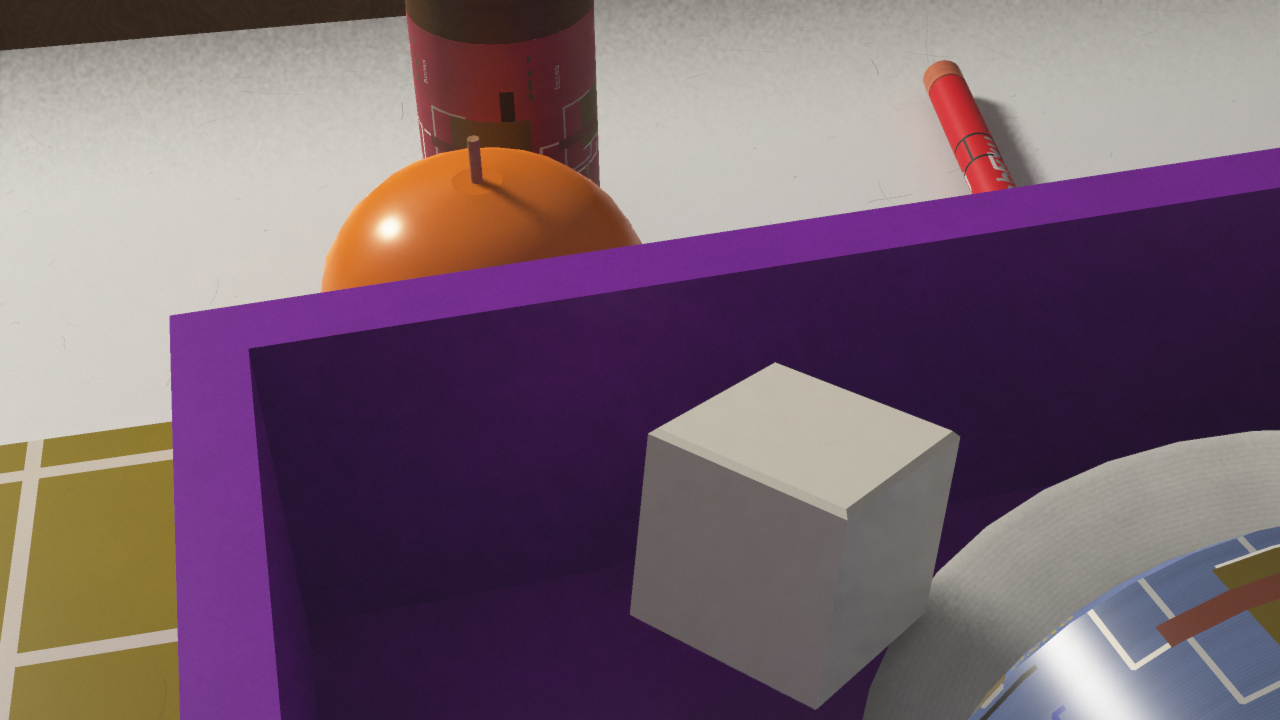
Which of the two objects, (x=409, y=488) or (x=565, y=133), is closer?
(x=409, y=488)

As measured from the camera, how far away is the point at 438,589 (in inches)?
12.88

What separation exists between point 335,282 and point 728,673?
114 mm

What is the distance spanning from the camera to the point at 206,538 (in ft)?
0.797

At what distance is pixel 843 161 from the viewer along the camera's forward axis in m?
0.465

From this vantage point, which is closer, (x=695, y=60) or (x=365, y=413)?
(x=365, y=413)

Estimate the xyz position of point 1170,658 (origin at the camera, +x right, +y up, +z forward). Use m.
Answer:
(0.052, -0.029, 0.155)

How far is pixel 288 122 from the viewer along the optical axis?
0.486 meters

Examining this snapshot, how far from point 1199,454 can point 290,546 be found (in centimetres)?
17.0

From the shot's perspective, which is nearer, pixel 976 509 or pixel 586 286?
pixel 586 286

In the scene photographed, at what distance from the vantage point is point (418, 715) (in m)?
0.306

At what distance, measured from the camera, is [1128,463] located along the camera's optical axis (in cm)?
28.1

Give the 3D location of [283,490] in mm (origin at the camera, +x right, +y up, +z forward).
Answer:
(-67, -25, 301)

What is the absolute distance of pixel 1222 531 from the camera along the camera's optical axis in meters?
0.273

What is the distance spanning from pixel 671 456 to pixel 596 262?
69mm

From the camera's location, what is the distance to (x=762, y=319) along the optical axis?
0.303m

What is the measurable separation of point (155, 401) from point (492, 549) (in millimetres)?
110
